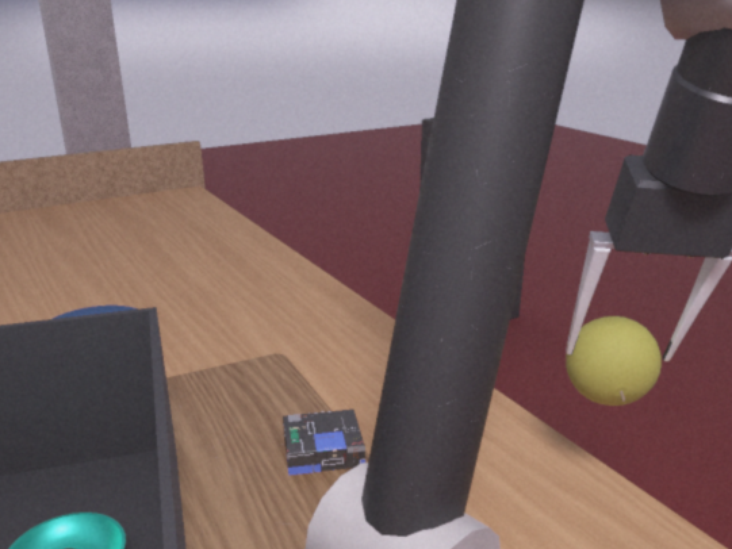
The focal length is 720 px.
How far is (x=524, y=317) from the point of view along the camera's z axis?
2.64 meters

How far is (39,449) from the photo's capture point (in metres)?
0.74

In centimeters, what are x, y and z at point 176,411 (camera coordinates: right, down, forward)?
(-22.8, 16.5, 86.3)

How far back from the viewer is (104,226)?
5.031ft

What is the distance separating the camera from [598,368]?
2.066ft

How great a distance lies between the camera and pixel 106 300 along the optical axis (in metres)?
1.17

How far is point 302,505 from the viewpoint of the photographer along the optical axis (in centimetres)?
70.3

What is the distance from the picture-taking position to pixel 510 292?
42.3 cm

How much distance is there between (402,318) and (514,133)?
0.409ft

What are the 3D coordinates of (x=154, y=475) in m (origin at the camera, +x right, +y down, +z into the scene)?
(-0.220, 0.210, 0.744)

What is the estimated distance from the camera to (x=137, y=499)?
708 millimetres

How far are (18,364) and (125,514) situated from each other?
181 mm

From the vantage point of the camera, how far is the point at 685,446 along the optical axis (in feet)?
6.17

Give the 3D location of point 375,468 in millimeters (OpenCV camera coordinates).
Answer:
(6, 123, 450)
